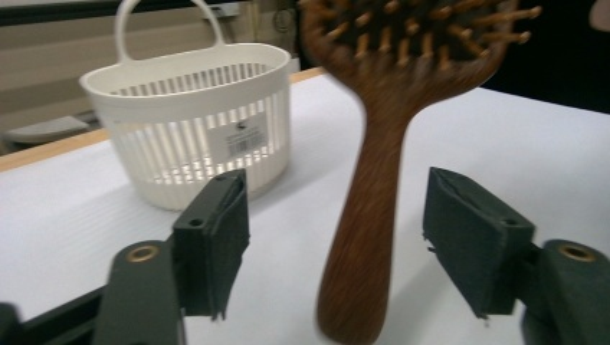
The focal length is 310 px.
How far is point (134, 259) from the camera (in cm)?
6.4
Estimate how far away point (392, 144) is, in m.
0.126
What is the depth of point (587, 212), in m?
0.241
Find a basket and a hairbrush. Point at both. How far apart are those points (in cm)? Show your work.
Basket: at (192, 107), depth ≈ 20.3 cm
Hairbrush: at (412, 52), depth ≈ 12.2 cm
Gap in the image plane ≈ 11.5 cm
Depth gap = 20.3 - 12.2 = 8.1 cm
Straight-line distance = √(gap in the image plane² + depth gap²) = √(11.5² + 8.1²) = 14.1 cm
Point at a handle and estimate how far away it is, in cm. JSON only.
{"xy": [121, 25], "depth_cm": 24.7}
